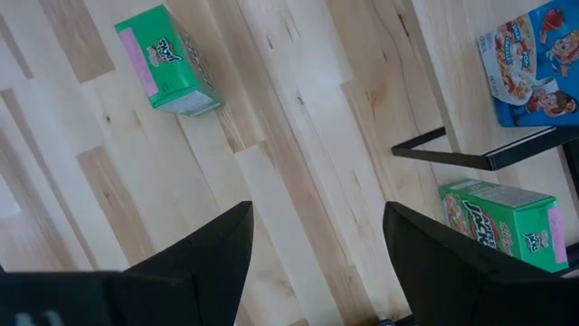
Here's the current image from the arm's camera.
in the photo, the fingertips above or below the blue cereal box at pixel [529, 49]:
below
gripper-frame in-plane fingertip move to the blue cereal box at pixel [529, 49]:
right 5.5 inches; up 2.4 inches
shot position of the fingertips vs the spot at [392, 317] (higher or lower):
higher
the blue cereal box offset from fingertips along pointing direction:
3.9 inches
